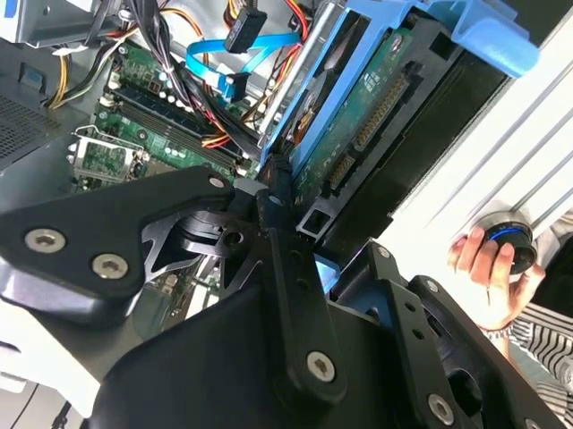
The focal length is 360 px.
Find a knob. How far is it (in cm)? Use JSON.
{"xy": [504, 227], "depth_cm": 42.2}
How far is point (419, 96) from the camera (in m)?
0.101
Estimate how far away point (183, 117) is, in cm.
35.6
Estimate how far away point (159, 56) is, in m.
0.279
